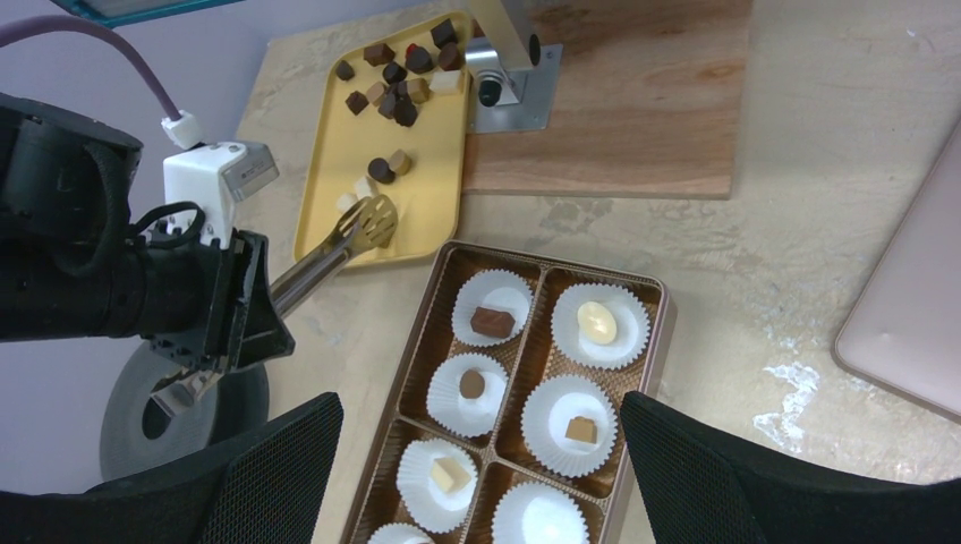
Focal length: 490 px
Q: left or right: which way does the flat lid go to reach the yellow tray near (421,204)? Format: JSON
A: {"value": "left"}
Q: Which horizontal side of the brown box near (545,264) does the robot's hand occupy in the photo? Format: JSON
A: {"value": "left"}
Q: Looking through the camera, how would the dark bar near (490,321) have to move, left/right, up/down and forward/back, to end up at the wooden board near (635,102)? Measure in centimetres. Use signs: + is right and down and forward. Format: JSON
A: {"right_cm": 13.3, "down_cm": -19.9, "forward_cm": 1.1}
